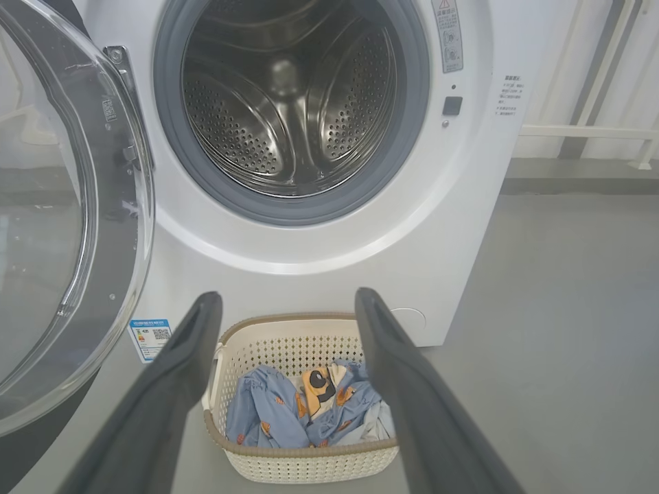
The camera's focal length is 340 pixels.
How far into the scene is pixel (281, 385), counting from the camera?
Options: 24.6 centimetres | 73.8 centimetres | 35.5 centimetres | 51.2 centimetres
51.2 centimetres
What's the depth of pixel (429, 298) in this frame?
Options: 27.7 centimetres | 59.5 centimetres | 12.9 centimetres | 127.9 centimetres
59.5 centimetres
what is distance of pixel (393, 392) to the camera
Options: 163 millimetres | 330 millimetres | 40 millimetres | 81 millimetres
81 millimetres
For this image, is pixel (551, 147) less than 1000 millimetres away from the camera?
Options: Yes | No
No
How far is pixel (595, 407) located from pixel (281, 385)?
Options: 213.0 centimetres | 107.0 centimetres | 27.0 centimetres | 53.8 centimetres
53.8 centimetres
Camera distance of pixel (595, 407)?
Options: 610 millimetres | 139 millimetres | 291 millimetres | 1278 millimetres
610 millimetres
